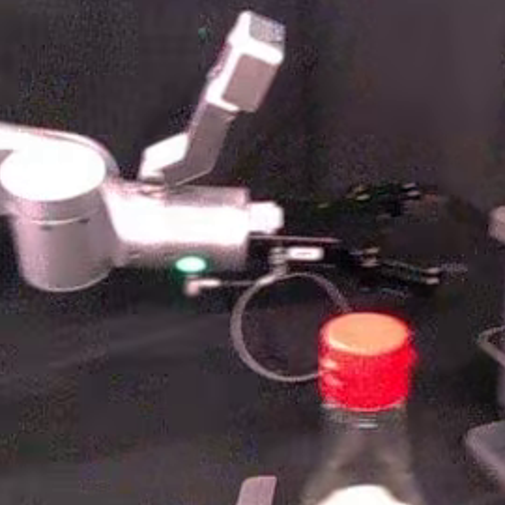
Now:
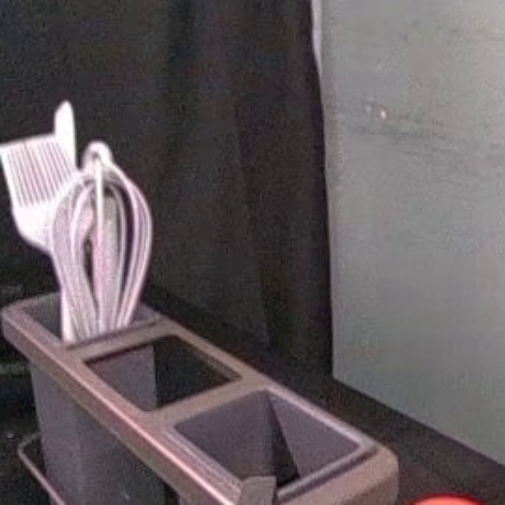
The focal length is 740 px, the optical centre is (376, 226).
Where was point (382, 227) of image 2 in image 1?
out of view
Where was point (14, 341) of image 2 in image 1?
out of view
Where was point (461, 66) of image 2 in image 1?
out of view
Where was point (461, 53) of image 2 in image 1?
out of view
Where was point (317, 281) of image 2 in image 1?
out of view
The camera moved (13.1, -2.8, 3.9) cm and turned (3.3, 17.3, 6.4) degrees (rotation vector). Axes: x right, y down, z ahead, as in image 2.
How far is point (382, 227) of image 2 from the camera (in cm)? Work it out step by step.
In image 1: out of view, so can't triangulate
Depth by eye ≈ 97.1 cm
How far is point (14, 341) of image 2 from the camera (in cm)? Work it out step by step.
In image 1: out of view, so can't triangulate
Depth by eye ≈ 36.1 cm
